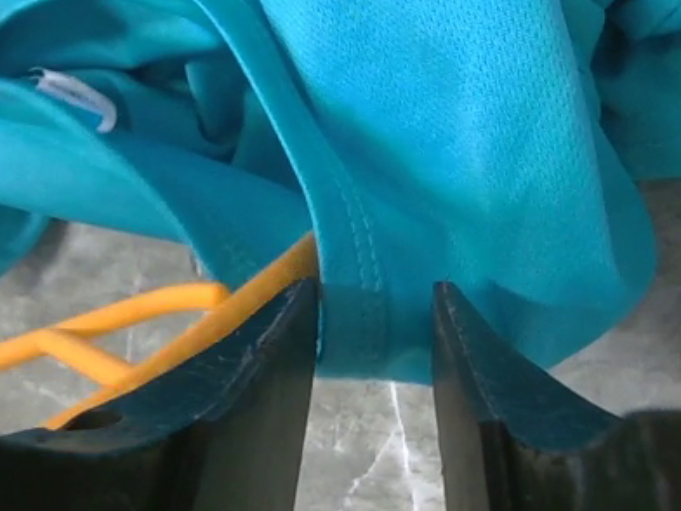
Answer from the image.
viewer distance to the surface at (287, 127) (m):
0.150
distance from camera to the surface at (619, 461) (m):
0.035
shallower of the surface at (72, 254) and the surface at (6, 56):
surface at (6, 56)
